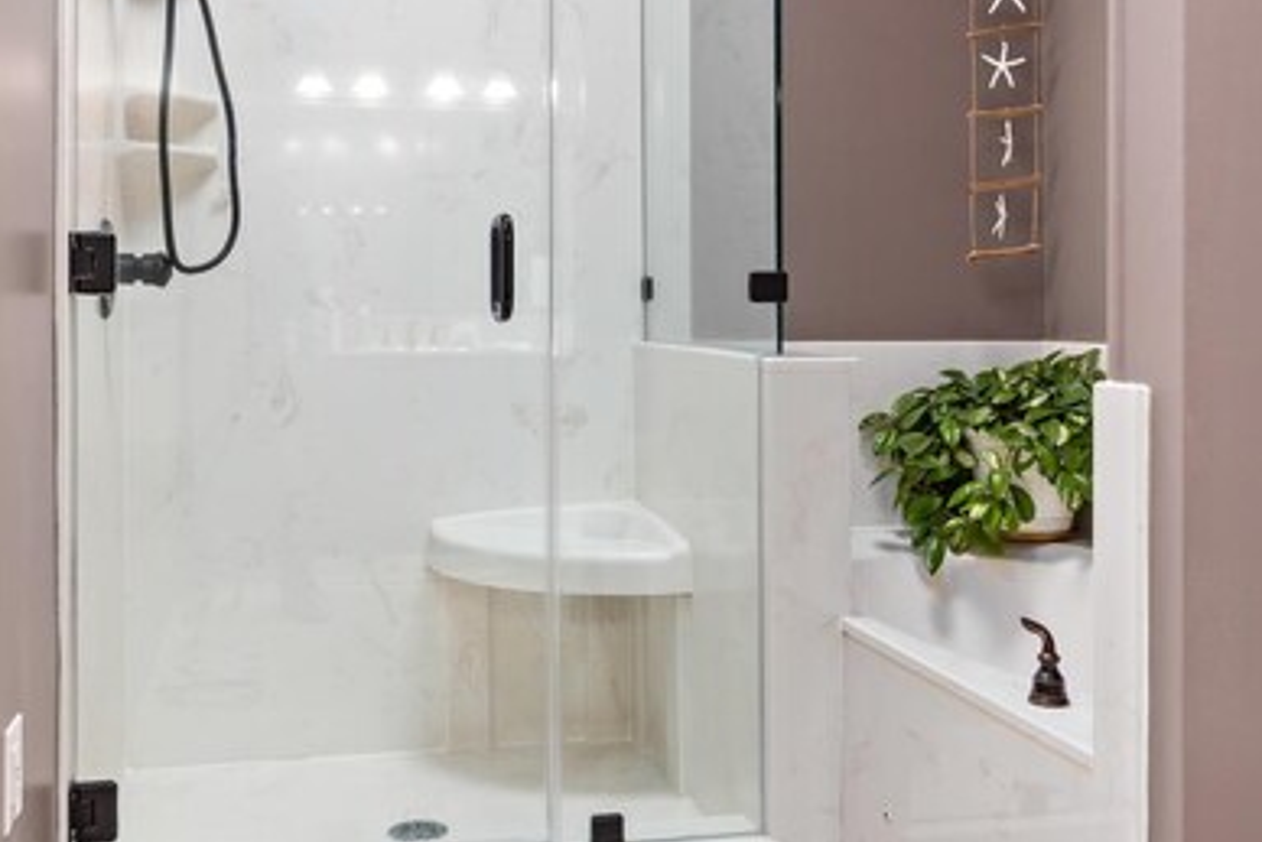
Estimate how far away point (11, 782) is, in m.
1.85
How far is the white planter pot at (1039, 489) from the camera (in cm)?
270.7
